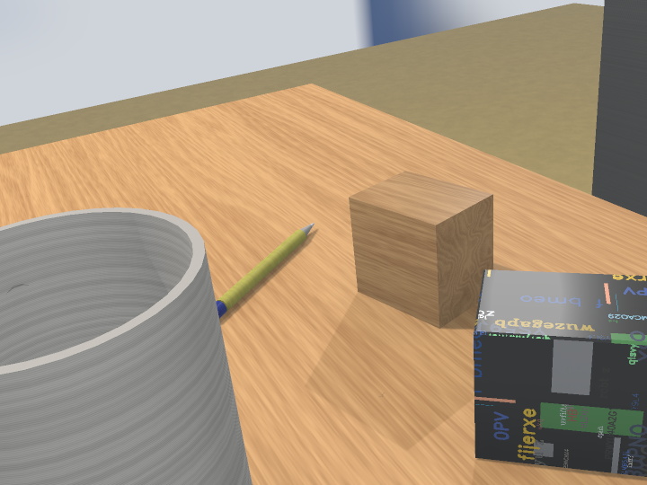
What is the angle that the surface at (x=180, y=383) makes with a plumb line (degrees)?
0
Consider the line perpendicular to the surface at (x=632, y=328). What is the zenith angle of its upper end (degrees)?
0
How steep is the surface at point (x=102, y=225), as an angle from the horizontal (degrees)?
90
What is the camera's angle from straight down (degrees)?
64
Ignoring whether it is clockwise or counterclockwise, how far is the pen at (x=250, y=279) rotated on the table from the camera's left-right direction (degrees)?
63
